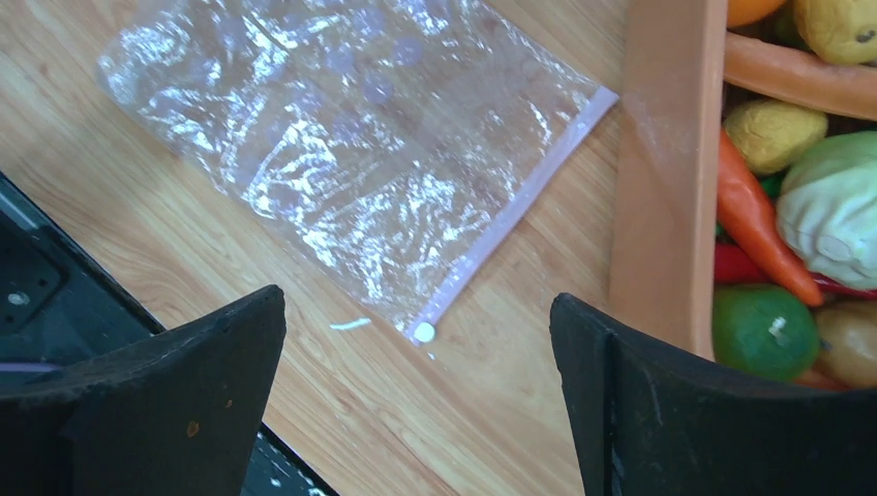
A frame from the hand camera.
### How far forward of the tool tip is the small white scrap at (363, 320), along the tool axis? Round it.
Estimated 0.11 m.

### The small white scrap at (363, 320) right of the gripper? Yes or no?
no

